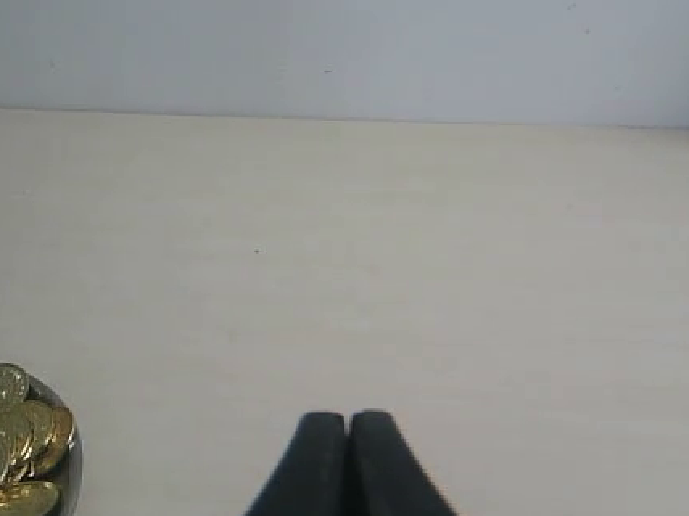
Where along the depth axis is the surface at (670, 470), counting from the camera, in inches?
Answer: The range from the camera to the surface at (670, 470) is 13.8 in.
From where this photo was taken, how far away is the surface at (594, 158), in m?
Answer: Seen from the camera, the surface at (594, 158) lies at a depth of 0.609 m.
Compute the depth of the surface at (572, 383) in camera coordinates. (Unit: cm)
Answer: The camera is separated from the surface at (572, 383) by 39.8 cm.
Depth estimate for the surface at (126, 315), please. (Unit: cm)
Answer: The z-distance from the camera to the surface at (126, 315) is 45.2 cm.
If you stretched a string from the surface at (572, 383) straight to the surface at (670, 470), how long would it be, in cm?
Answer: The straight-line distance between the surface at (572, 383) and the surface at (670, 470) is 6.3 cm.
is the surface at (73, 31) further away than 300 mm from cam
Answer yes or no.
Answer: yes
